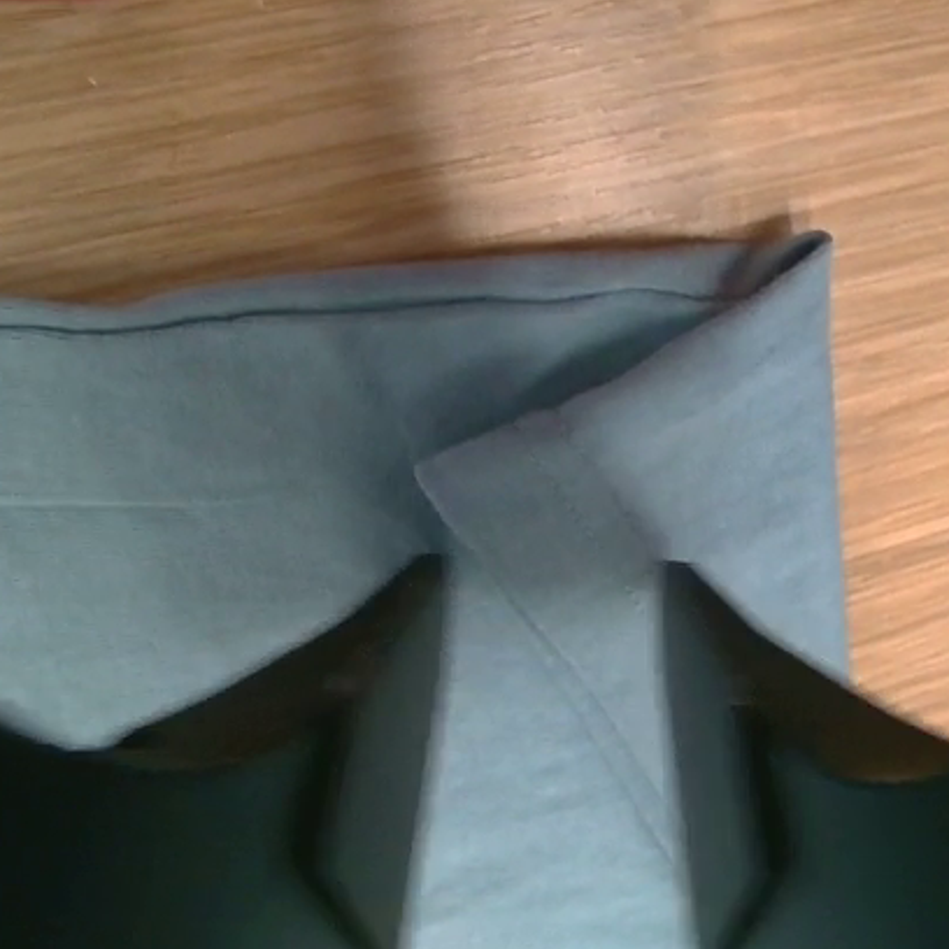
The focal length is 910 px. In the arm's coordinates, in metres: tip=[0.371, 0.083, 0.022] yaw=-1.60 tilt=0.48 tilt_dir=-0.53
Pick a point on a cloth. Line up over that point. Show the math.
Cloth: at (87, 510)
Going straight down, the gripper lands at: (537, 561)
Error right in the image ~ -0.067 m
Error up in the image ~ 0.019 m
Image right, in the arm's axes = (cos(yaw), sin(yaw)) = (cos(-1.60), sin(-1.60)) = (-0.029, -1.000)
Image up, in the arm's axes = (-sin(yaw), cos(yaw)) = (1.000, -0.029)
Move = error right * image right + error up * image up = -0.067 * (-0.029, -1.000) + 0.019 * (1.000, -0.029) = (0.021, 0.066) m
Target = tip + move = (0.371, 0.083) + (0.021, 0.066) = (0.392, 0.149) m
Length of the move = sqrt(0.021**2 + 0.066**2) = 0.069 m
Already lined up (within 0.02 m)? 0.069 >= 0.02, so no
